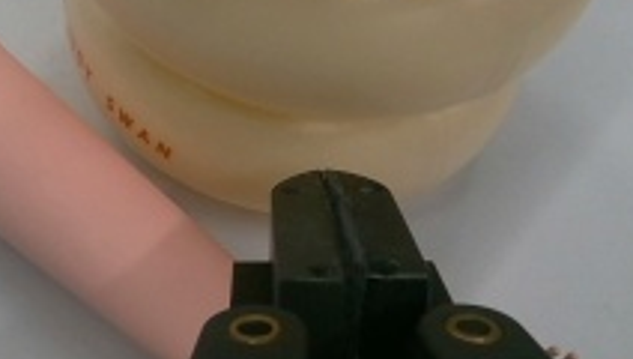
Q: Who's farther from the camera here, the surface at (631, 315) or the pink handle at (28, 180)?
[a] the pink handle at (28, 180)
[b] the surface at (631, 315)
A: b
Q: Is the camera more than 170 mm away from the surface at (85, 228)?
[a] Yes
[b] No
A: b
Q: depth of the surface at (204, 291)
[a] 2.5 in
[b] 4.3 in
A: b
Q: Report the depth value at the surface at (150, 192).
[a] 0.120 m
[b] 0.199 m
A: a
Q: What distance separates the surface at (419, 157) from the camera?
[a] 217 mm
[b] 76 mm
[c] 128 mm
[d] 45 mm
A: c
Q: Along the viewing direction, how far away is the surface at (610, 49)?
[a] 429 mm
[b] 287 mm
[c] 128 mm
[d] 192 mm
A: d
